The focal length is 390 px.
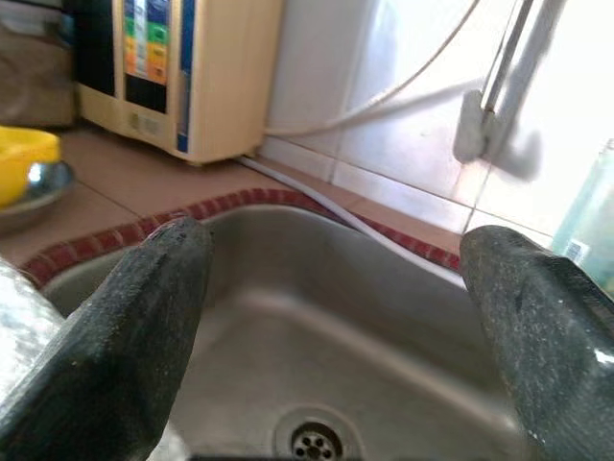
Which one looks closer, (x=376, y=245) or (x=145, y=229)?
(x=145, y=229)

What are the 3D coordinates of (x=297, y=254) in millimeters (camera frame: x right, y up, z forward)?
(-9, -38, 472)

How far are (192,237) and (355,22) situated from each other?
1.517ft

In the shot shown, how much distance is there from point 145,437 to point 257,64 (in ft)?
1.536

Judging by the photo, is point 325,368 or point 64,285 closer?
point 64,285

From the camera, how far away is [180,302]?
0.075m

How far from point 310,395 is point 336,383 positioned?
0.110 feet

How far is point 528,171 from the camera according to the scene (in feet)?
1.352

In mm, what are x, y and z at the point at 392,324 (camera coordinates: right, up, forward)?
(100, -114, 435)

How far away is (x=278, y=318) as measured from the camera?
1.584ft

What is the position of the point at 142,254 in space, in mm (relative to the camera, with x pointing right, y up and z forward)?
(-32, -6, 75)

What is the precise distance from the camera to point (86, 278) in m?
0.296

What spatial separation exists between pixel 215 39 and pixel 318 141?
19.0cm

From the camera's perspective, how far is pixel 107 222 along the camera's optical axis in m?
0.329

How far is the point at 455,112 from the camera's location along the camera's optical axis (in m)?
0.433

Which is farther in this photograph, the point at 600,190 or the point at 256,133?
the point at 256,133

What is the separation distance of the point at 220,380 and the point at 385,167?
1.047ft

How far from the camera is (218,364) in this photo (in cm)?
42.0

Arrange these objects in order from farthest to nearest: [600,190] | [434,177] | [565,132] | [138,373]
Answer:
1. [434,177]
2. [565,132]
3. [600,190]
4. [138,373]

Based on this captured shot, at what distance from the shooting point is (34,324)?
6.60 inches

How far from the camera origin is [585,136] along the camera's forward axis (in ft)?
1.244

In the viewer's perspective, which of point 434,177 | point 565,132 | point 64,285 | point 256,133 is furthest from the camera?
point 256,133

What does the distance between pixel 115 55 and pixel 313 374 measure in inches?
17.00
